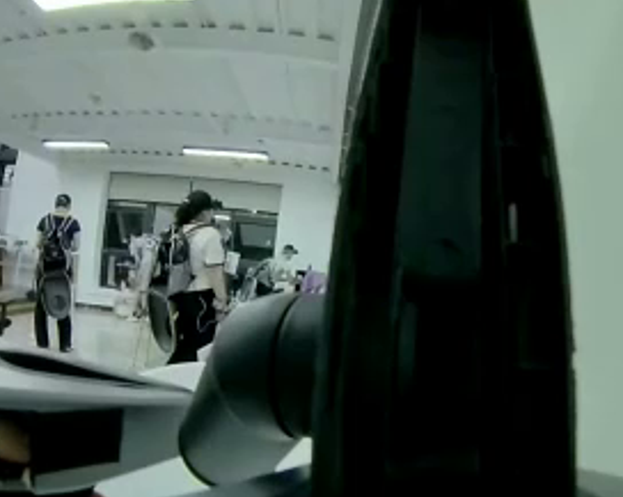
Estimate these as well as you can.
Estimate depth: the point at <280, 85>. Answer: 373 cm
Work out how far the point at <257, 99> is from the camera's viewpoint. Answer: 414 cm
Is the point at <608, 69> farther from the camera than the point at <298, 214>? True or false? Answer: false
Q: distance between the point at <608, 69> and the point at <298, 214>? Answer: 542 cm
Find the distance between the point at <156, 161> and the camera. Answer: 593 cm
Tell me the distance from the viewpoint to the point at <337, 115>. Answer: 388 cm
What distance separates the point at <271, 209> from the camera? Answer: 585 cm
